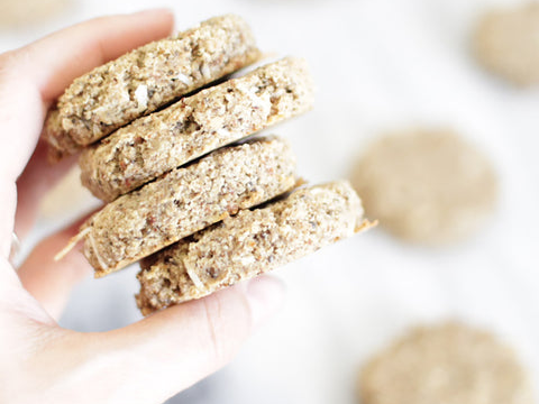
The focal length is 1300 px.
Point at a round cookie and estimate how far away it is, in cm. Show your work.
Position in the image: (197, 126)
Edge pixels: (82, 180), (309, 74)
Span in pixels = √((309 − 82)² + (180 − 74)²) = 251 px
Physical span ≈ 5.7 cm
Depth = focal length × physical span / span in pixels = 1300 × 5.7 / 251 = 29.5 cm
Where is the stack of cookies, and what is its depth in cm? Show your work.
Position in the image: (197, 165)
Edge pixels: (100, 66), (291, 259)
Span in pixels = √((291 − 100)² + (259 − 66)²) = 272 px
Physical span ≈ 6.2 cm
Depth = focal length × physical span / span in pixels = 1300 × 6.2 / 272 = 29.6 cm
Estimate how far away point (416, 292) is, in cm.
46.6
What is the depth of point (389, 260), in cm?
47.6
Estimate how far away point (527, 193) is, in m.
0.503
